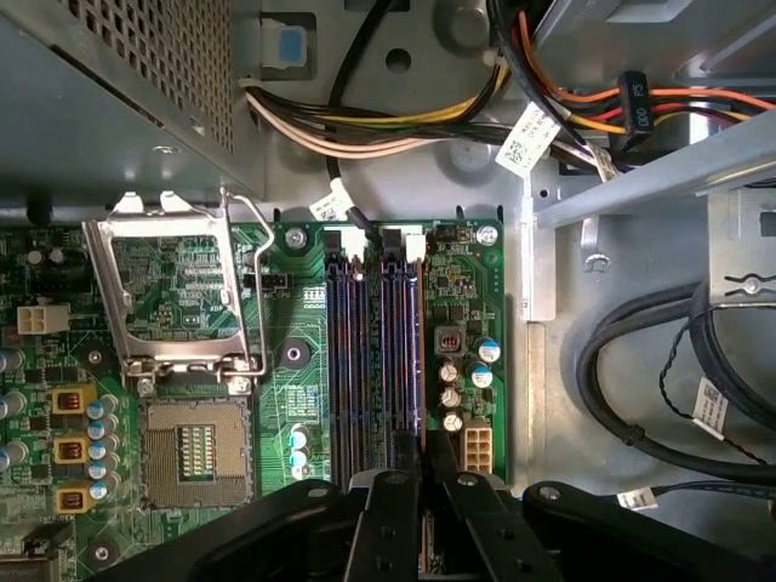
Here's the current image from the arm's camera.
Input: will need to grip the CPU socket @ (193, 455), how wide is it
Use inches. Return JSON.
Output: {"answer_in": 1.6}
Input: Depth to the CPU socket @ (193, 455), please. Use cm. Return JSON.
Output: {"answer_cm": 17.9}
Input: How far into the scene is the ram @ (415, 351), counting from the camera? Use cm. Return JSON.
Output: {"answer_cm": 16.9}
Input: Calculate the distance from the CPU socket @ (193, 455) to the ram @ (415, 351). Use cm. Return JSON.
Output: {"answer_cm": 9.3}
